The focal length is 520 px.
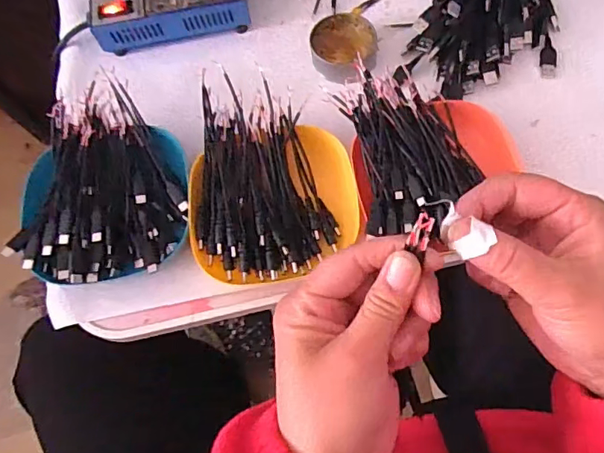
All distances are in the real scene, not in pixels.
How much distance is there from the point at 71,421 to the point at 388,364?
0.342 metres

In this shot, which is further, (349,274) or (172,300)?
(172,300)

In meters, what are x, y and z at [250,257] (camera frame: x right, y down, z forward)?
(-0.040, 0.025, 0.423)

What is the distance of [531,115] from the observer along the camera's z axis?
0.463 metres

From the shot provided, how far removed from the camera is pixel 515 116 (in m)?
0.464

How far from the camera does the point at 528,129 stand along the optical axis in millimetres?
458

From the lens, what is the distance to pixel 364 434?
23.5 centimetres

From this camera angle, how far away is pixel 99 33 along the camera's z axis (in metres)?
0.524

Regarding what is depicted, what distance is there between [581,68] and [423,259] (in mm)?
361

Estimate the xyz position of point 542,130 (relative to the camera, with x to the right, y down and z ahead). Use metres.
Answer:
(0.223, -0.090, 0.457)

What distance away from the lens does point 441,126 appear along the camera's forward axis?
1.439ft

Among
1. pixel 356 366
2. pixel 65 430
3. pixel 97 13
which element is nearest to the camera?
pixel 356 366

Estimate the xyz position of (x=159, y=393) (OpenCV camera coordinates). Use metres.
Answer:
(-0.134, 0.159, 0.508)

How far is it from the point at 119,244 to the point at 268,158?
0.462ft

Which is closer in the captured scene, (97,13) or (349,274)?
(349,274)

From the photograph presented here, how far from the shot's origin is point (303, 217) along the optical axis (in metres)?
0.436

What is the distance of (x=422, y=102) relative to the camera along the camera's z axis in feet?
1.452

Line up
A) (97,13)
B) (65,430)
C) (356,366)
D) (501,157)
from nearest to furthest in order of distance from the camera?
(356,366)
(501,157)
(65,430)
(97,13)

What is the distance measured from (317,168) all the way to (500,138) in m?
0.162

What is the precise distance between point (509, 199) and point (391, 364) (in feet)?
0.331

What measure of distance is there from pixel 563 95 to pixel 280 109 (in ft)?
0.876

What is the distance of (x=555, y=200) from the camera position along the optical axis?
0.787 feet
